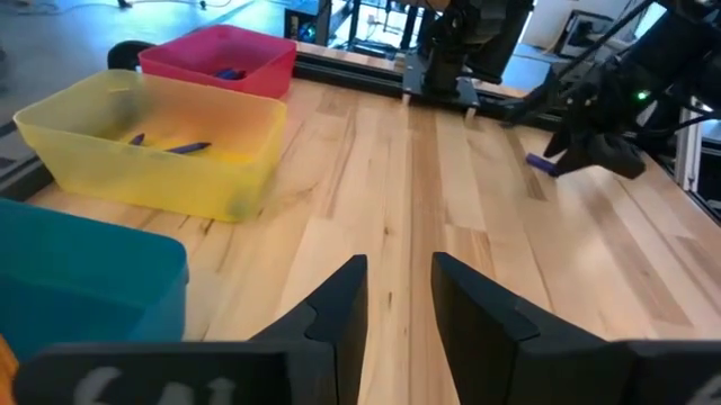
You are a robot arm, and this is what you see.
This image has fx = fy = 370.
How far is the blue bin at (94, 275) displaced vertically from the end effector's aim, in the end effector frame?
[A] 7 cm down
[B] 7 cm up
[A]
Lateral offset, tool tip to the blue bin at (94, 275)?
[A] 18 cm to the right
[B] 18 cm to the left
[B]
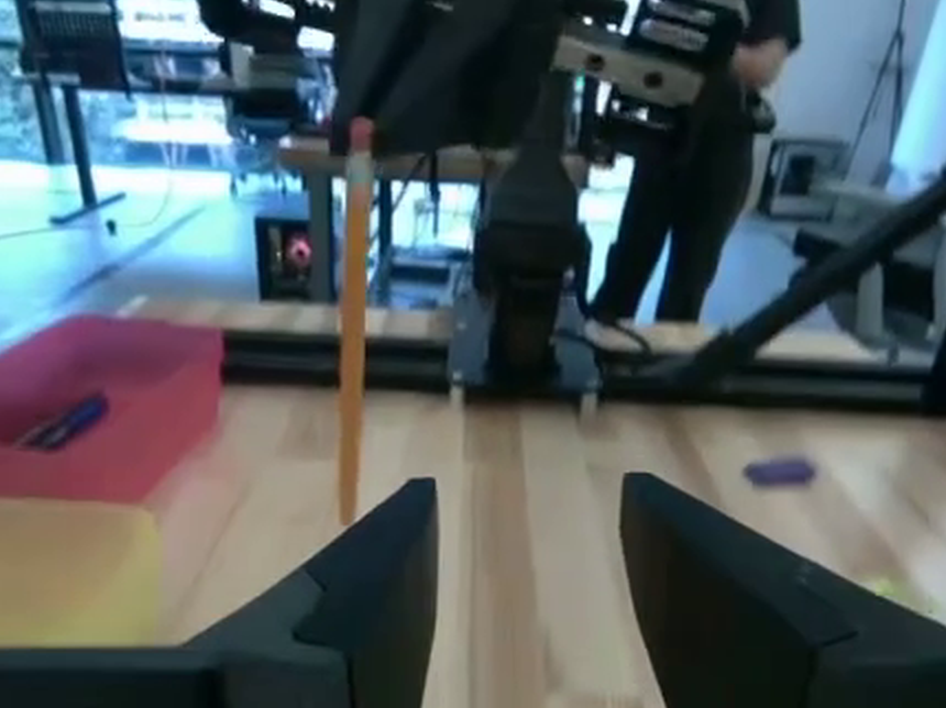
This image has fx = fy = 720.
How far is the long orange pencil at (361, 130) displaced vertically from the end effector's aim, in the end effector frame?
[A] 5 cm down
[B] 5 cm up
[B]
Lateral offset, tool tip to the long orange pencil at (361, 130)?
[A] 4 cm to the right
[B] 4 cm to the left
[B]
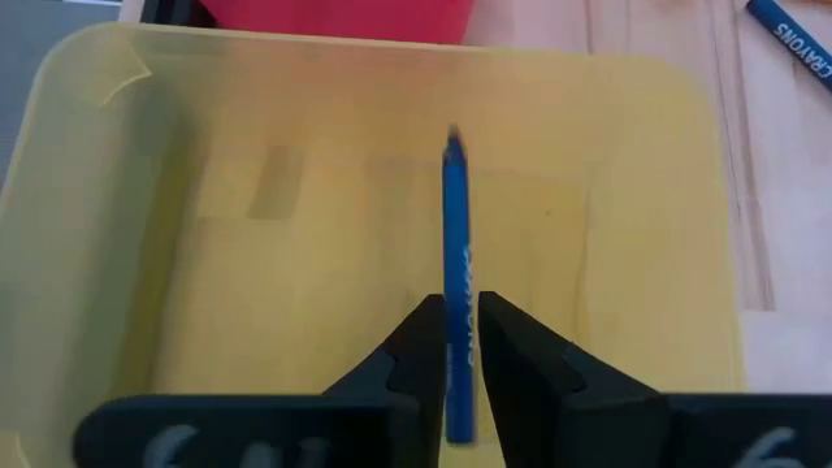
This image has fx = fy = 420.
How far is the dark blue pen at (801, 44) displaced vertically from the end effector's aim, in the end effector frame?
[A] 7 cm up
[B] 7 cm down
[A]
Lateral offset, tool tip to the dark blue pen at (801, 44)?
[A] 17 cm to the right
[B] 17 cm to the left
[A]
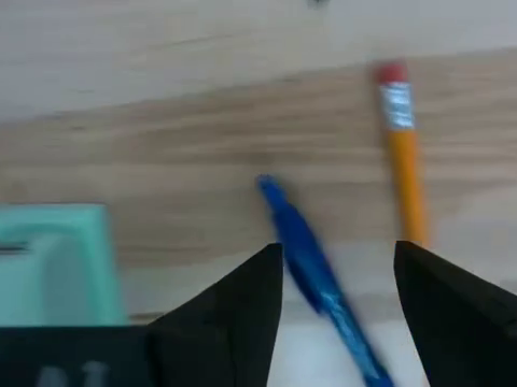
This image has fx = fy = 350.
How far is the pencil at (393, 80) displaced vertically from the end effector's aim, in the end effector frame?
[A] 5 cm up
[B] 5 cm down
[A]
Lateral offset, tool tip to the pencil at (393, 80)? A rough figure will do.
2 cm to the right
